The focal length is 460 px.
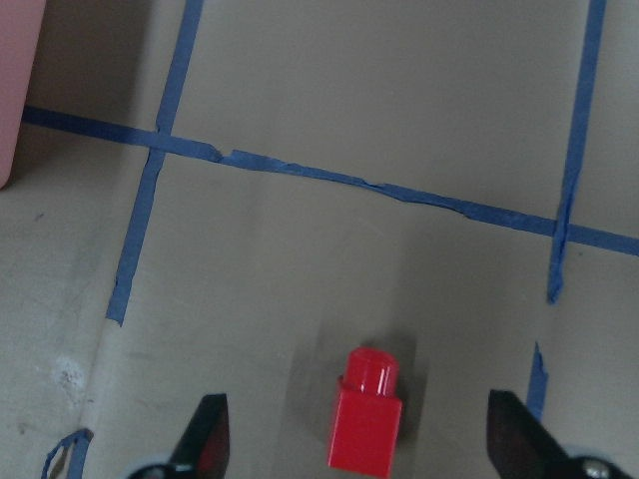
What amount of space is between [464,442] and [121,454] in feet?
0.62

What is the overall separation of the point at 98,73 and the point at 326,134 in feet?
0.45

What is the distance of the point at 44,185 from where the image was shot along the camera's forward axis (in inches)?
10.37

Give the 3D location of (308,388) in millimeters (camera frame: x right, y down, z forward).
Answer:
(-8, 83, 257)

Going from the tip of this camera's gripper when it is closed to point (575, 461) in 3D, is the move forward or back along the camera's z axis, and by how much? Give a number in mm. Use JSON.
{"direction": "back", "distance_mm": 55}

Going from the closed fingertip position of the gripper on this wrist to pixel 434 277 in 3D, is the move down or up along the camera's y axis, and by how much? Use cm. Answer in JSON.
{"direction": "up", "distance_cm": 3.6}

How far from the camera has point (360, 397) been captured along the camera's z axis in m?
0.23

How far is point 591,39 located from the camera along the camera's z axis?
274 mm

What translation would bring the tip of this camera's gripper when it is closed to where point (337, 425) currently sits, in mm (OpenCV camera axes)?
(-4, 33, 65)

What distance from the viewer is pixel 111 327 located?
0.26 m

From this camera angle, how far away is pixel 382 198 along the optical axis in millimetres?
266

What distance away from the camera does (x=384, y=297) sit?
26.1 cm

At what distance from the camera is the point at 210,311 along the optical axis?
0.851 feet

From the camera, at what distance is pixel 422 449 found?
0.837 ft

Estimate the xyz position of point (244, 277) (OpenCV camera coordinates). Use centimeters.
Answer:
(-4.4, 2.2, 26.1)

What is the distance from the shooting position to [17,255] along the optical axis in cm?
26.0

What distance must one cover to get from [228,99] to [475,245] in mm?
165

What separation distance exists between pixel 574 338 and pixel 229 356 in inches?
7.64

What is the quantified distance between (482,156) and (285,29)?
0.450 feet

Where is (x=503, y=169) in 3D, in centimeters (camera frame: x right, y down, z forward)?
(10.5, -4.1, 26.8)

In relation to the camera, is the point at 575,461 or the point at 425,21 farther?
the point at 425,21

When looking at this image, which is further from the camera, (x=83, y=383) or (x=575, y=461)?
(x=83, y=383)

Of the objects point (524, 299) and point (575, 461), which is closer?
point (575, 461)

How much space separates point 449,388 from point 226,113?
0.659ft

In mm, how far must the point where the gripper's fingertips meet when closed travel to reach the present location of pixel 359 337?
100
